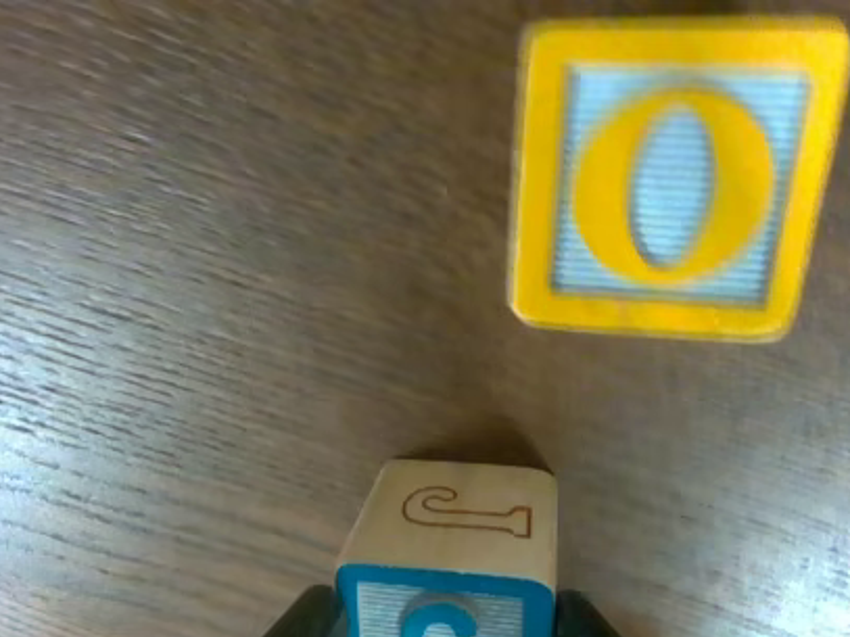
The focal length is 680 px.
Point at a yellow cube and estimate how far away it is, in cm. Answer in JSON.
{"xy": [681, 107], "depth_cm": 6.6}
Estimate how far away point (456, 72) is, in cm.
9.6
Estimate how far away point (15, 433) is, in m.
0.132
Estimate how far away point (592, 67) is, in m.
0.066
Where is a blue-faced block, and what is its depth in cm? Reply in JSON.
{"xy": [443, 577], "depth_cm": 9.1}
